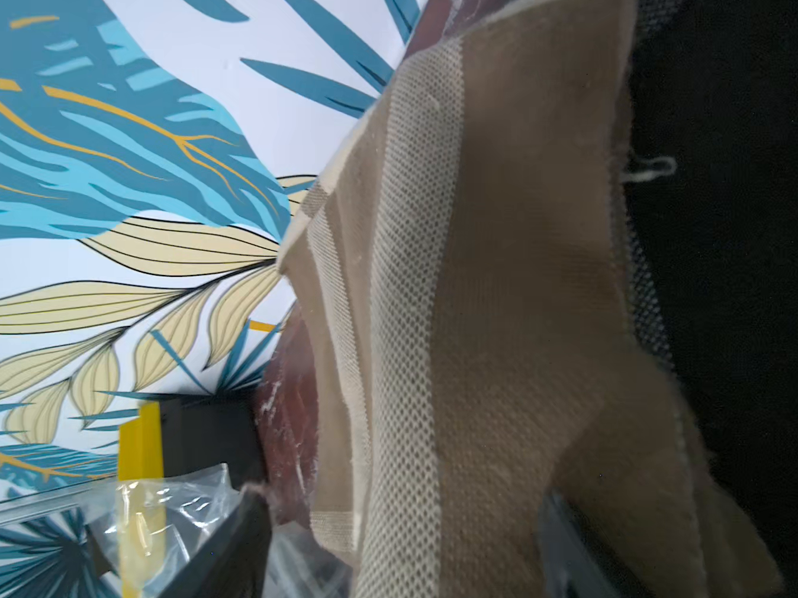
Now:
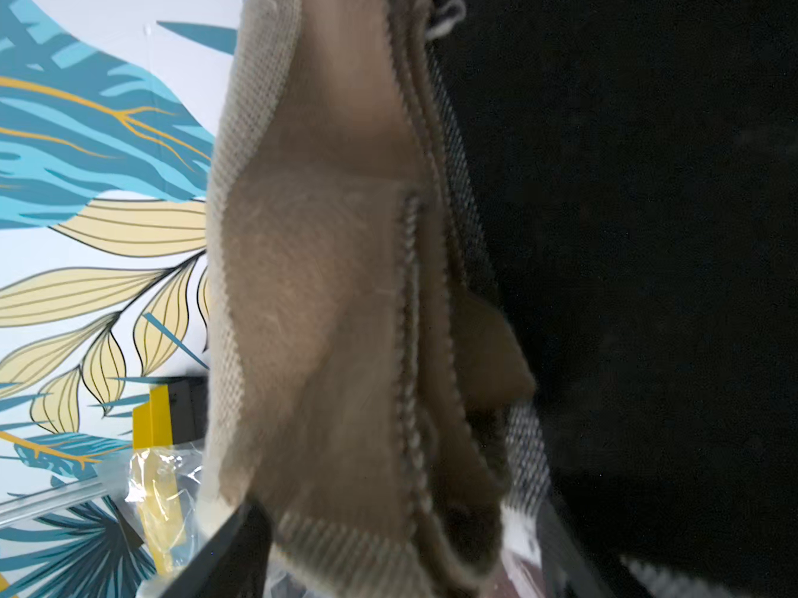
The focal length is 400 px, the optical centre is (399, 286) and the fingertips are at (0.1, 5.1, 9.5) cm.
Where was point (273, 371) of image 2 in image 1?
[489, 523]
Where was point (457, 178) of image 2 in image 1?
[644, 319]
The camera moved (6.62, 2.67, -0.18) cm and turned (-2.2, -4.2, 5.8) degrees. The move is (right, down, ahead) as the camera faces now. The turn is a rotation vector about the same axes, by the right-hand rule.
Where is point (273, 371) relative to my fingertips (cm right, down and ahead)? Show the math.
Same point in image 1: (489, 523)
Lens distortion: small
With the camera's turn undone = (489, 523) rotated by (2.2, 4.2, -5.8) degrees = (541, 496)
Shift in x = 541 - 273 = 268 px
Pixels from centre = 541 - 399 = 142 px
Depth = (focal length × move right - pixels from centre × move ahead) / shift = (400 × 6.62 - 142 × (-0.18)) / 268 = (2648 - (-25.56)) / 268 = 2673.56 / 268 = 10.0 cm
Right of the camera = (x - centre x) × depth / focal length = (273 - 399) × 10.0 / 400 = -3.1 cm
Down from the camera = (y - centre y) × depth / focal length = (371 - 286) × 10.0 / 400 = 2.1 cm
From the fingertips = (right, down, depth) - fingertips = (-3.1, 2.1, 10.0) - (0.1, 5.1, 9.5) = (-3.2, -3.0, 0.5) cm
If I closed now, would that point be between the fingertips? no
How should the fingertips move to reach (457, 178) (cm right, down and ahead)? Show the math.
Same point in image 1: (644, 319)
Lens distortion: small
With the camera's turn undone = (644, 319) rotated by (2.2, 4.2, -5.8) degrees = (687, 277)
Shift in x = 687 - 457 = 230 px
Pixels from centre = 687 - 399 = 288 px
Depth = (focal length × move right - pixels from centre × move ahead) / shift = (400 × 6.62 - 288 × (-0.18)) / 230 = (2648 - (-51.84)) / 230 = 2699.84 / 230 = 11.7 cm
Right of the camera ≈ 1.7 cm
Down from the camera ≈ -2.9 cm
From the fingertips = (right, down, depth) - fingertips = (1.7, -2.9, 11.7) - (0.1, 5.1, 9.5) = (1.6, -8.0, 2.2) cm
If I closed now, would that point be between the fingertips? no
